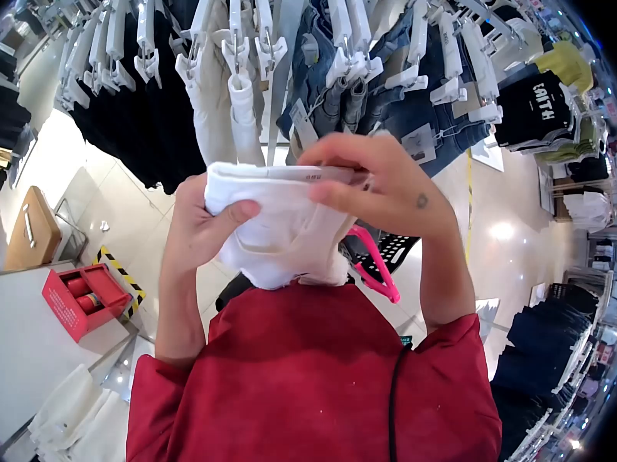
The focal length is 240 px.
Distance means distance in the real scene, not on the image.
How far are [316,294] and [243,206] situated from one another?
30.9 centimetres

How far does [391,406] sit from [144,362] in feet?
1.054

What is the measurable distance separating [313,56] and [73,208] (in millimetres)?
1994

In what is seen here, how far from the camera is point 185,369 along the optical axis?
24.1 cm

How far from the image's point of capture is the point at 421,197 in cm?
16.4

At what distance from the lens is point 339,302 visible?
1.367ft

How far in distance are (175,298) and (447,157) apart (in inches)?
18.86

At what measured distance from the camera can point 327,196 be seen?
0.172 meters

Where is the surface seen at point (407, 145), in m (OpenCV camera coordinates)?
(0.222, -0.190, 0.471)

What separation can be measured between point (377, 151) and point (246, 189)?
0.098m

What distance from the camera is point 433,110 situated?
1.264 feet

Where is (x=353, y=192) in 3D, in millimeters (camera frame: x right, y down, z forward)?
(33, -28, 169)

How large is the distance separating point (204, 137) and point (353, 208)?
237 millimetres

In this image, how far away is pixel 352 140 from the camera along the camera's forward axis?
0.524 ft

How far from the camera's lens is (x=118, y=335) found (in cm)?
108.5

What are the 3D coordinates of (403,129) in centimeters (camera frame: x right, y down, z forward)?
(22.6, -23.7, 48.6)

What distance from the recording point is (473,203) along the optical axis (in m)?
1.782

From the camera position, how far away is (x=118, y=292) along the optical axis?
1110 mm
